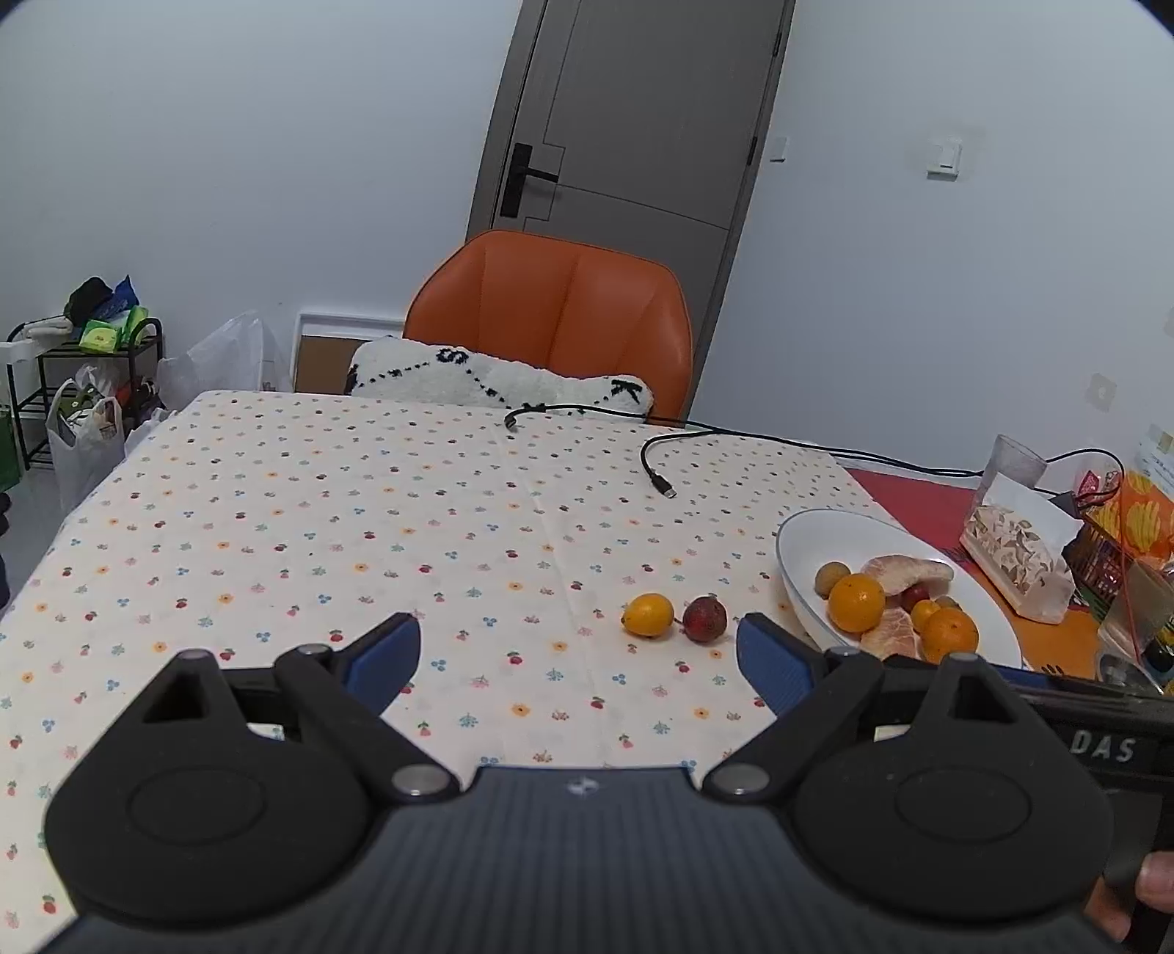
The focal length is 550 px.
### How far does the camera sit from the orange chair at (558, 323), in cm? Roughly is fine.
Roughly 92 centimeters.

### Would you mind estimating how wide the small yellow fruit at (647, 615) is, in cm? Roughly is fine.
I'd estimate 3 centimeters.

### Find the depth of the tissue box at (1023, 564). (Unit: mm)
About 407 millimeters from the camera.

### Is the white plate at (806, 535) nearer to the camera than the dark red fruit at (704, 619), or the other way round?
Going with the dark red fruit.

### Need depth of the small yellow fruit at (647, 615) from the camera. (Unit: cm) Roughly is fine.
I'd estimate 29 centimeters.

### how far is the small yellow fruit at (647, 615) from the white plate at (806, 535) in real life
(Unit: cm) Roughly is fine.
Roughly 16 centimeters.

